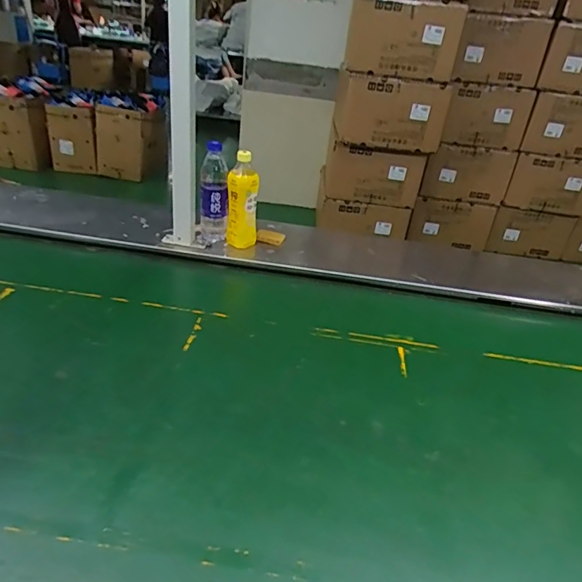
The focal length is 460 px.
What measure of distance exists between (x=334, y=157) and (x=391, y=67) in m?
0.497

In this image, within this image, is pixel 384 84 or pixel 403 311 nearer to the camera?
pixel 403 311

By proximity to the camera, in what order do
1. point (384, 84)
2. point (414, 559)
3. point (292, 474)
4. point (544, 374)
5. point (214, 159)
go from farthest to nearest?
point (384, 84)
point (214, 159)
point (544, 374)
point (292, 474)
point (414, 559)

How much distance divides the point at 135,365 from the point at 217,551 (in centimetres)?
32.3

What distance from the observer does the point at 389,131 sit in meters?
2.276

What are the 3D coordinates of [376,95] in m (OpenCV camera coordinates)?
(0.400, -0.914, 2.171)

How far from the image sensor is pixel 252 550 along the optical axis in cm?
50.7

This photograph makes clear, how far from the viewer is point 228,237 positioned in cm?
107.6

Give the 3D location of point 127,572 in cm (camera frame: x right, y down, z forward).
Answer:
(-16.7, 28.7, 47.3)

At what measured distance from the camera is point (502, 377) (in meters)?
0.812

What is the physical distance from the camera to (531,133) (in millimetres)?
2519

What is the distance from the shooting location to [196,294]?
1.076 metres

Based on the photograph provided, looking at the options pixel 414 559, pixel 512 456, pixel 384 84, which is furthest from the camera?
pixel 384 84

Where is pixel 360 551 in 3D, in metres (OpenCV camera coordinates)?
(0.077, 0.287, 0.511)

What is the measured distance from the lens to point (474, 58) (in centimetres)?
235.1

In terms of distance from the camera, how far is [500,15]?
226.6 cm

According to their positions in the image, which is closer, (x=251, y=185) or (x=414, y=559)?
(x=414, y=559)

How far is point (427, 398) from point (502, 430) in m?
0.116

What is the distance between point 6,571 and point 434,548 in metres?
0.454

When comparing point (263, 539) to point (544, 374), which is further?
point (544, 374)

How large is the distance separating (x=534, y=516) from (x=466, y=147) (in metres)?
2.370

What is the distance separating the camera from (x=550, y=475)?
2.096 feet

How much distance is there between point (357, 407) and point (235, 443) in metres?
0.198
